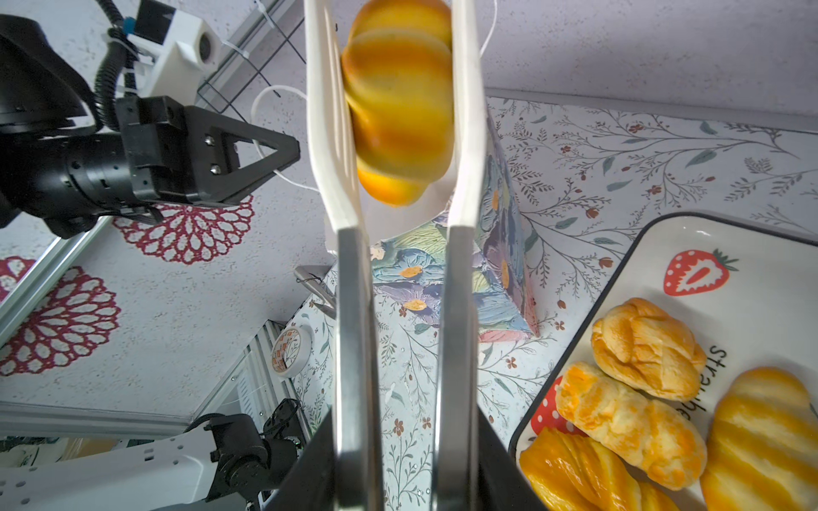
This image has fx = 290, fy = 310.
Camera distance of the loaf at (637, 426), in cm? It's 25.0 centimeters away.
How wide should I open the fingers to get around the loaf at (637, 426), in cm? Something like 5.5 centimeters.
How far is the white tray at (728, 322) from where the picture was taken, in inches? 11.1 inches.
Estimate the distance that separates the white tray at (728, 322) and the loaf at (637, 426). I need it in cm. ~14.4 centimeters
